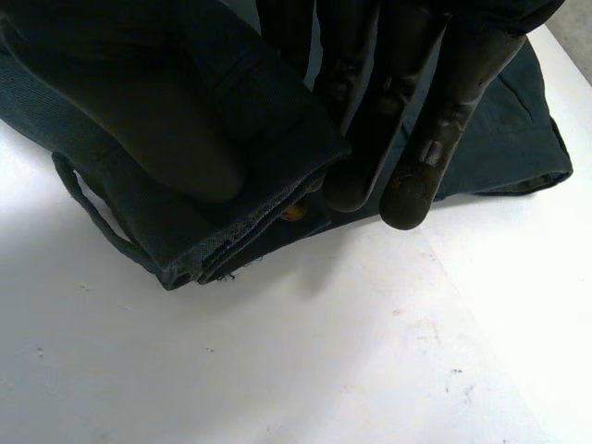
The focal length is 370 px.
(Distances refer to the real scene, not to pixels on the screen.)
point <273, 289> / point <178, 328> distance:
42 millimetres
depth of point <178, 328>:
130 millimetres
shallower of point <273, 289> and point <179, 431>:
Point <179, 431>
